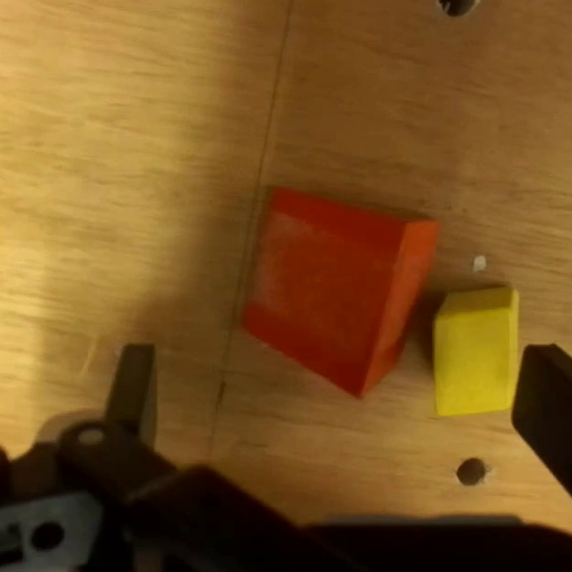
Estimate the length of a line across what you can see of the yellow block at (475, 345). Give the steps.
Physical span ≈ 3.3 cm
Edge pixels: (475, 289), (477, 414)
Span in the image = √((477 − 475)² + (414 − 289)²) = 125 px
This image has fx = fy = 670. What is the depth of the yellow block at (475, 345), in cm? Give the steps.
Distance = focal length × physical span / span in the image = 670 × 3.3 / 125 = 17.7 cm
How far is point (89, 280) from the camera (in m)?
0.179
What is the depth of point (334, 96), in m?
0.171
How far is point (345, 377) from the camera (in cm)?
15.4
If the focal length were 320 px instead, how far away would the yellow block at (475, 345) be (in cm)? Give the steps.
Distance = focal length × physical span / span in the image = 320 × 3.3 / 125 = 8.4 cm
